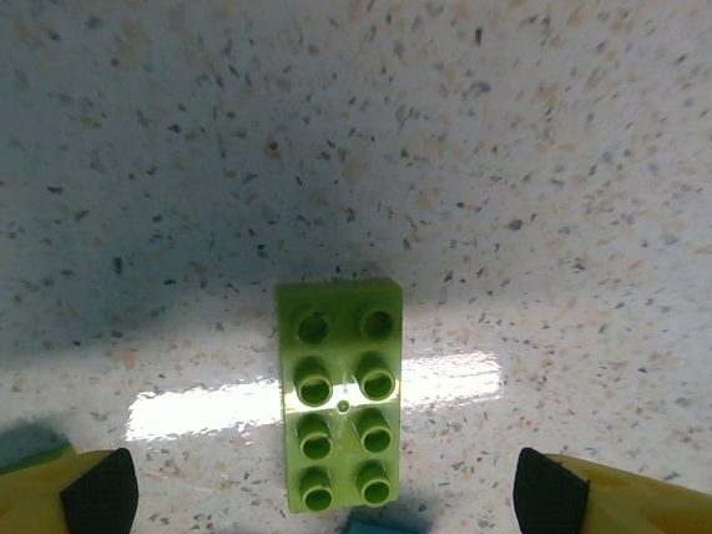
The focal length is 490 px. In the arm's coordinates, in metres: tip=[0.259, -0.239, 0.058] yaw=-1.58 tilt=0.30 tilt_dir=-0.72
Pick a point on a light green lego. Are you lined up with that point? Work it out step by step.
Light green lego: at (341, 393)
Where the gripper would land: (301, 404)
Offset right in the picture ≈ 0.011 m
Offset up in the picture ≈ 0.001 m
Picture right, in the arm's axes = (cos(yaw), sin(yaw)) = (cos(-1.58), sin(-1.58)) = (-0.009, -1.000)
Picture up, in the arm's axes = (-sin(yaw), cos(yaw)) = (1.000, -0.009)
Move = offset right × picture right + offset up × picture up = 0.011 × (-0.009, -1.000) + 0.001 × (1.000, -0.009) = (0.001, -0.011) m
New position = tip + move = (0.259, -0.239) + (0.001, -0.011) = (0.260, -0.250) m
Length of the move = √(0.001² + (-0.011)²) = 0.011 m
Lined up (within 0.02 m)? 0.011 < 0.02, so yes
